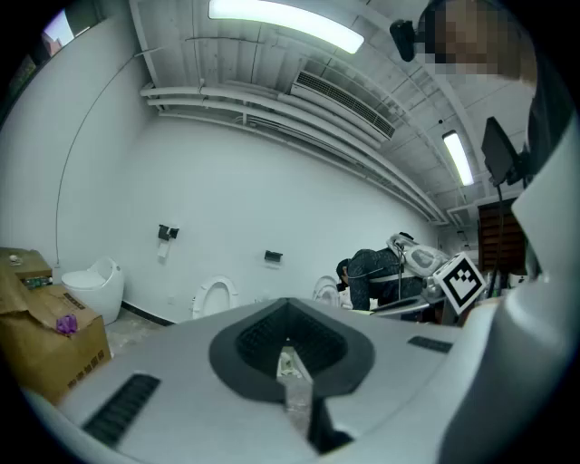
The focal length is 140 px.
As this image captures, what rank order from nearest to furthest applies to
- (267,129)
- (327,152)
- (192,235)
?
(192,235) < (267,129) < (327,152)

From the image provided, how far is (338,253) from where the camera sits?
1757 mm

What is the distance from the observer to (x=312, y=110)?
121.0 centimetres

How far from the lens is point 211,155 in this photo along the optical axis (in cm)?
138.5

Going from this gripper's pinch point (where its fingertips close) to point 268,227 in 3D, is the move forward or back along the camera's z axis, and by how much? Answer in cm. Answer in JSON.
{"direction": "forward", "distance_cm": 140.5}

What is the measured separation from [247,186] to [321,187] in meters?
0.97

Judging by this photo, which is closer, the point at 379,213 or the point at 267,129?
the point at 267,129

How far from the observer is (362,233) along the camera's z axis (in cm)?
194.4

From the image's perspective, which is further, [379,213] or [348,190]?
[379,213]

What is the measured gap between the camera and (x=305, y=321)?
8.3 cm

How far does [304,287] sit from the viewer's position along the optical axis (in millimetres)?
1554

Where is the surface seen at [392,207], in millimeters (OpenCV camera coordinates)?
(2080, -496, 2327)

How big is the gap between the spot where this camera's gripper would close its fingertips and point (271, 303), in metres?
0.02

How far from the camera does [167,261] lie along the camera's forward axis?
113.6 cm

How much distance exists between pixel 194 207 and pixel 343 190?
77.27 inches

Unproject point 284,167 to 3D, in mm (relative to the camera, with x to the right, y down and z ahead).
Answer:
(-60, -831, 1656)

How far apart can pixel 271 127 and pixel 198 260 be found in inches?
72.51

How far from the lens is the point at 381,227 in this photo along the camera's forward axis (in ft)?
6.94

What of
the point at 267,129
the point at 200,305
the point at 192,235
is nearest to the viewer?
the point at 200,305

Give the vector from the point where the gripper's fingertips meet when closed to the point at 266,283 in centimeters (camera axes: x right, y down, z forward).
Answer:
(-24.8, 51.1, 132.1)

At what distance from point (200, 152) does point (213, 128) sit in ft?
1.41

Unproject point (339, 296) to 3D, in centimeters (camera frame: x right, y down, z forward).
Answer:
(53.6, 69.1, 132.1)

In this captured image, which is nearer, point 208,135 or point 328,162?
point 208,135

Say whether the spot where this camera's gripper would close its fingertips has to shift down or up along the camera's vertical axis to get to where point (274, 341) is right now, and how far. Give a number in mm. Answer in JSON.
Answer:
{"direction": "down", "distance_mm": 26}

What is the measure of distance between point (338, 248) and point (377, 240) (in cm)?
86.1

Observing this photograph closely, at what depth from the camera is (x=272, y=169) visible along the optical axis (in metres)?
1.60

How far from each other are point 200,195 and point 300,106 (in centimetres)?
147.4
